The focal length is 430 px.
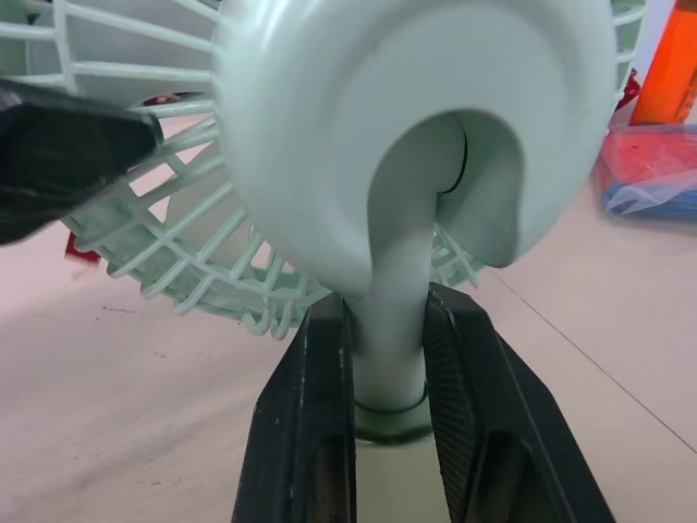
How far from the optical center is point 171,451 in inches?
8.21

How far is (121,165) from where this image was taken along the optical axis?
0.072m

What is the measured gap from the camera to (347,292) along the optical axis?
6.5 cm

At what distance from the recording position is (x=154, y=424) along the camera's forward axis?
221 millimetres

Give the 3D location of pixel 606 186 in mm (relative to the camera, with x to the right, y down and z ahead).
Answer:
(205, -59, 338)

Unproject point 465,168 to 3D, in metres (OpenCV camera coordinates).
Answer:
(0.018, -0.014, 0.066)

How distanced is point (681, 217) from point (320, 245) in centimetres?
34.3

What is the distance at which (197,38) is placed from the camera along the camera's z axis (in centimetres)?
7.1

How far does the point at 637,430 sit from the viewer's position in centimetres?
19.9

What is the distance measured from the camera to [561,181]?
6.1 cm

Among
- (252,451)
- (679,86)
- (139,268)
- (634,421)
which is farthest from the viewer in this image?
(679,86)

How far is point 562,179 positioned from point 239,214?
0.191ft

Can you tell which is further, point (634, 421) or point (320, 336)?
point (634, 421)

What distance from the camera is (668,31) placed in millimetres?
353

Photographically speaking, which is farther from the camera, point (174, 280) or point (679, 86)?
point (679, 86)

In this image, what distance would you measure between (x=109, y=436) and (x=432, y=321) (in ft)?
0.692

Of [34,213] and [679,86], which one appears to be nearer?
[34,213]

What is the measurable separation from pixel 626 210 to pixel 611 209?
1.5 centimetres

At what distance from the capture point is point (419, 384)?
0.096 metres

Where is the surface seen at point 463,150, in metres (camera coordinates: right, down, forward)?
(0.017, -0.017, 0.065)

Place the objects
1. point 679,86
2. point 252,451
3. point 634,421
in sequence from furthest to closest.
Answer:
point 679,86
point 634,421
point 252,451

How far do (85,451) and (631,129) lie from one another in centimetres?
46.0
